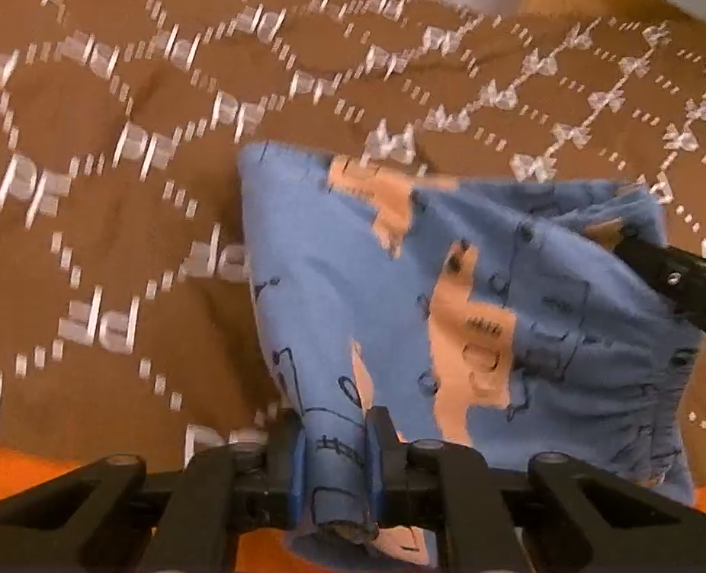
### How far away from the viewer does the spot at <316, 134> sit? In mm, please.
Maybe 334 mm.

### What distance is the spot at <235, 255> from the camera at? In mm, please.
Depth: 266 mm.

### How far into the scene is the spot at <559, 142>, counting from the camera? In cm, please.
Somewhere near 38.3 cm.

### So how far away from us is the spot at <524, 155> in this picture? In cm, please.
The spot at <524, 155> sits about 36.2 cm away.

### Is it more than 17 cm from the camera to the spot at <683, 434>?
Yes

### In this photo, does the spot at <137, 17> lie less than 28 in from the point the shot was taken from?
Yes

